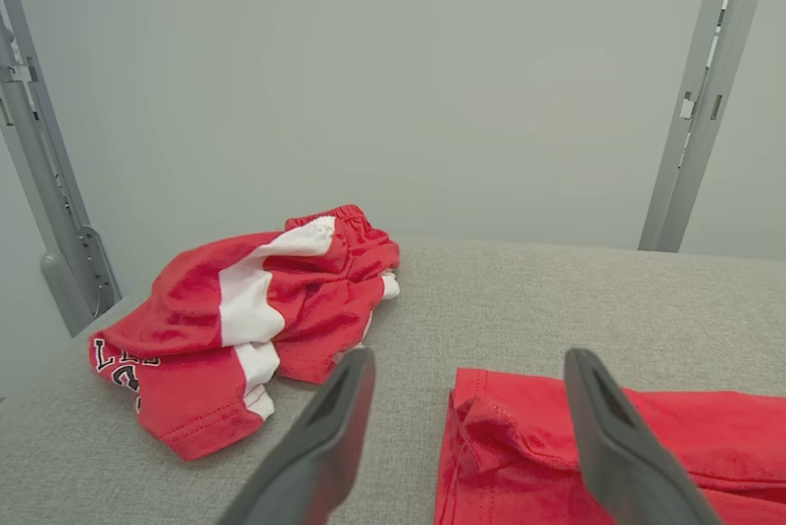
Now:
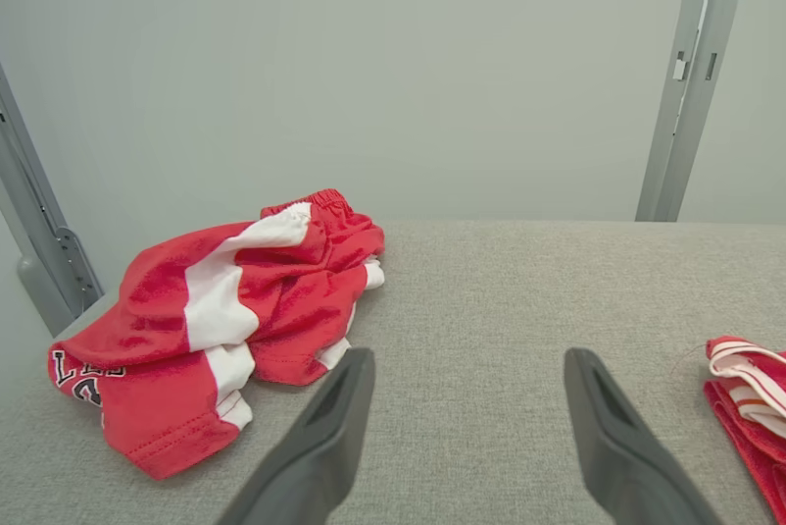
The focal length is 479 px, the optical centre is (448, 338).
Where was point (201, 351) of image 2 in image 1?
[231, 347]
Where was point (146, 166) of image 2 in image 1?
[171, 172]
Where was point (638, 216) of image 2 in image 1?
[641, 245]
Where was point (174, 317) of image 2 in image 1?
[209, 314]
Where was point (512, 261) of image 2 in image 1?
[518, 281]
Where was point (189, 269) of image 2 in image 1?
[223, 271]
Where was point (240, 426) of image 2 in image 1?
[264, 417]
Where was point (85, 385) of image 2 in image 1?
[124, 371]
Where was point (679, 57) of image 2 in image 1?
[686, 97]
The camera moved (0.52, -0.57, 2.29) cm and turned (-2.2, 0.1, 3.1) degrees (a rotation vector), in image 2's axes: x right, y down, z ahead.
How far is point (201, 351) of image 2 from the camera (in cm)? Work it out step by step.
Match in image 1: (231, 347)
Lens distortion: small
Without the rotation = (231, 347) rotated by (2.2, -0.1, -3.1) degrees = (230, 340)
Disparity in x = 230 - 201 = 29 px
Pixels from centre = 230 - 448 = -218 px
Depth = (focal length × move right - pixels from centre × move ahead) / disparity = (479 × 0.52 - (-218) × 2.29) / 29 = (249.08 - (-499.22)) / 29 = 748.3 / 29 = 25.8 cm
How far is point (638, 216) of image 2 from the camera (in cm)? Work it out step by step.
Match in image 1: (641, 245)
Lens distortion: small
Without the rotation = (641, 245) rotated by (2.2, -0.1, -3.1) degrees = (636, 215)
Disparity in x = 636 - 638 = -2 px, too small to triangulate
Estimated depth ≈ 80.1 cm
